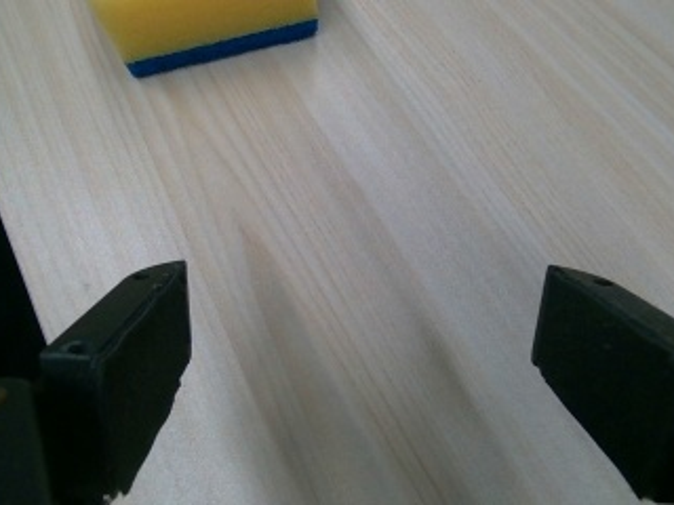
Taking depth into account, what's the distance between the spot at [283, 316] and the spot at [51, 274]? 3.0 inches
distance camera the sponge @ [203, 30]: 5.9 inches
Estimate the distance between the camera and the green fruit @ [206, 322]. There isn't a green fruit in this view.
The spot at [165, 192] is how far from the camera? 5.9 inches
